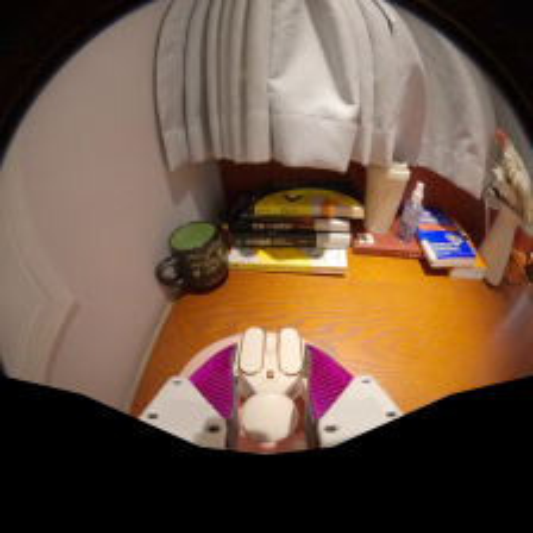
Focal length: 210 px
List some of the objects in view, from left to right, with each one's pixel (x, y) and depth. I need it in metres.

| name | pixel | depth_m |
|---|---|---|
| black mug | [198, 260] | 0.297 |
| book | [239, 258] | 0.381 |
| book | [241, 239] | 0.381 |
| book | [274, 198] | 0.397 |
| book | [279, 224] | 0.366 |
| book | [365, 243] | 0.376 |
| white tumbler | [384, 186] | 0.315 |
| clear spray bottle | [412, 210] | 0.316 |

